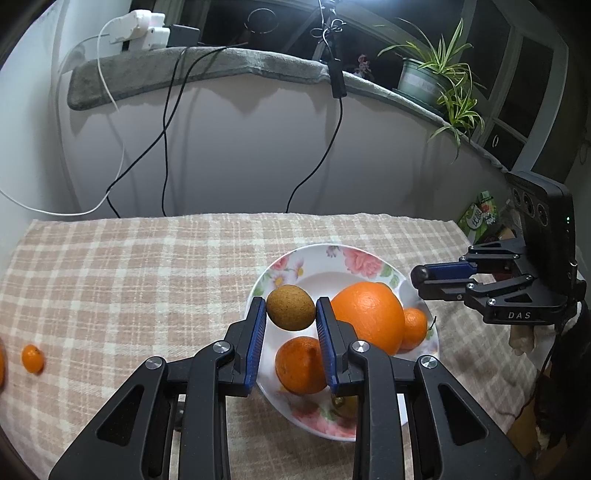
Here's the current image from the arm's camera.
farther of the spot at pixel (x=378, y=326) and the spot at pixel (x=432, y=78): spot at pixel (x=432, y=78)
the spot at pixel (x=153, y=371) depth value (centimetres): 5.9
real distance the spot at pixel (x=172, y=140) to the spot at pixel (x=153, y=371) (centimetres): 36.5
